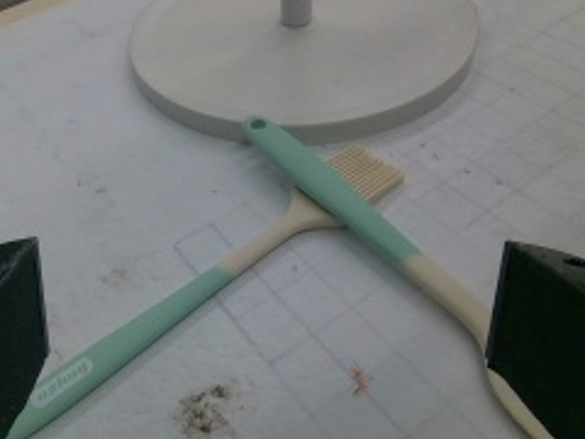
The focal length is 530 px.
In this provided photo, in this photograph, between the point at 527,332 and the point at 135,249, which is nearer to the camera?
the point at 527,332

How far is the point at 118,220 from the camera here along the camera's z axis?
23.7cm

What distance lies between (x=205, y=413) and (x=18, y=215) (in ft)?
0.453

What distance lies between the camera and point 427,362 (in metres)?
0.193

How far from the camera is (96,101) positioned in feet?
0.987

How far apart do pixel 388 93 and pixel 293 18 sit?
0.276 ft

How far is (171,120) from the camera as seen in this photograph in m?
0.286

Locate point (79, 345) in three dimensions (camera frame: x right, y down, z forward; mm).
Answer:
(-83, 49, 194)

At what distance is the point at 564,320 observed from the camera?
0.085 metres

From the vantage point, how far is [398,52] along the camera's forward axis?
0.306m

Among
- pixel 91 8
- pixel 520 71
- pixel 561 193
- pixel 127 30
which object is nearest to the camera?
pixel 561 193

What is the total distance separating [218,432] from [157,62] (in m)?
0.219

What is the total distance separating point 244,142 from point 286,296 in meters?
0.096

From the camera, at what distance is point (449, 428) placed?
177 mm

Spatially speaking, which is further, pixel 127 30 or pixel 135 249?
pixel 127 30

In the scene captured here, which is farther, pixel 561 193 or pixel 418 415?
pixel 561 193

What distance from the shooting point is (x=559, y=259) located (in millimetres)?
91

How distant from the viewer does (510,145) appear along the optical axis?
0.269m

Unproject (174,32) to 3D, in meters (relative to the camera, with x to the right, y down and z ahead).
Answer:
(-0.074, -0.117, 0.327)

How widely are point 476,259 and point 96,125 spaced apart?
0.204 metres

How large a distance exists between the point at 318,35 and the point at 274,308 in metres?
0.183

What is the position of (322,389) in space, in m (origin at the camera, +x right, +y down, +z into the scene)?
(0.010, 0.059, 0.185)

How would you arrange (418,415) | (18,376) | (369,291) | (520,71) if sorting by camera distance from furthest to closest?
(520,71) → (369,291) → (418,415) → (18,376)
